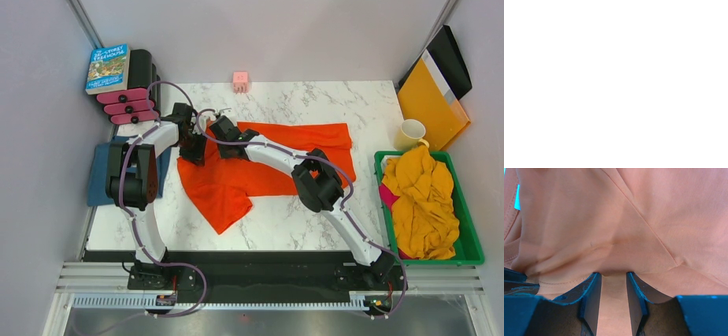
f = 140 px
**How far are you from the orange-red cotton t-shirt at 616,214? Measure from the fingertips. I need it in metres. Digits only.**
0.060

